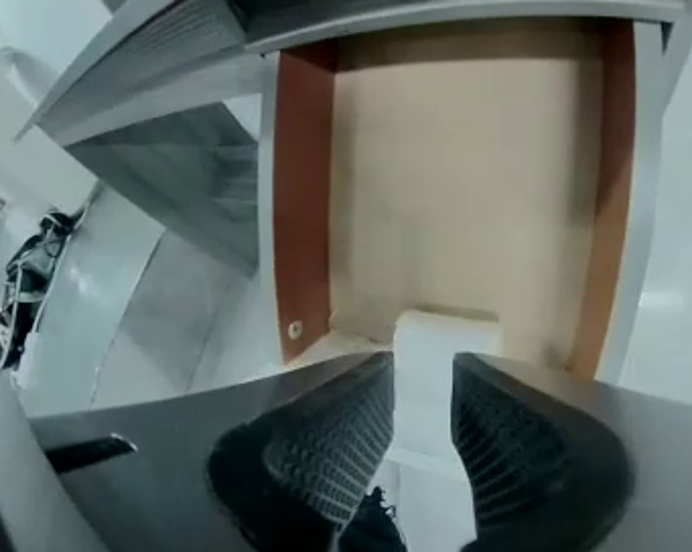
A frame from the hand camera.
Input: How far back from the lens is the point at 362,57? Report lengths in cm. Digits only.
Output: 16.2
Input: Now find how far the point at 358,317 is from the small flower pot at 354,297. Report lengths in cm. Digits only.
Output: small flower pot not visible
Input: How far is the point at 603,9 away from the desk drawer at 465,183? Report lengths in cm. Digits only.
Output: 11.1
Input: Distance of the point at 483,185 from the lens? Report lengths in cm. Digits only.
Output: 15.0
